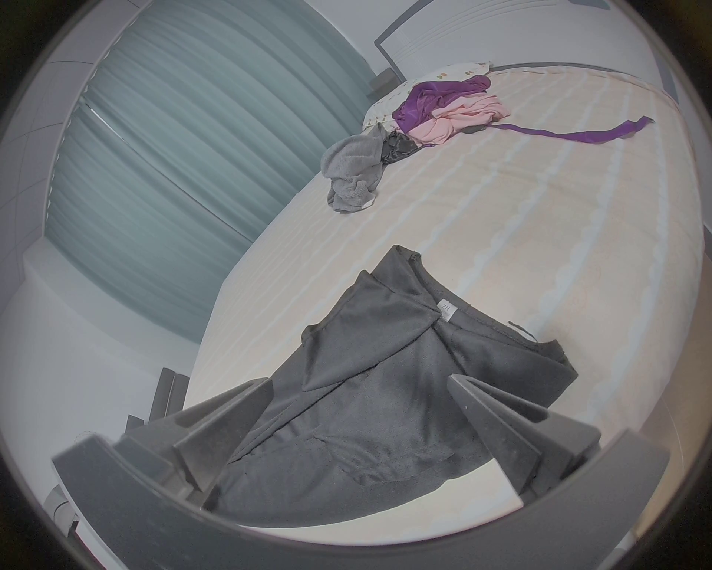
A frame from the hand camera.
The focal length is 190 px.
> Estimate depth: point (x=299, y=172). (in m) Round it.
1.34 m.
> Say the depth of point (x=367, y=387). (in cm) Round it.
17 cm.
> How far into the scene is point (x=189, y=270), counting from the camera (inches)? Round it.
58 in.
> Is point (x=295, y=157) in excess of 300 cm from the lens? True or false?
False.
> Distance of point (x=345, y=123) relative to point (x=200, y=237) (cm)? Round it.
151 cm.
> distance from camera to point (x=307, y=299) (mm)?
348 mm.
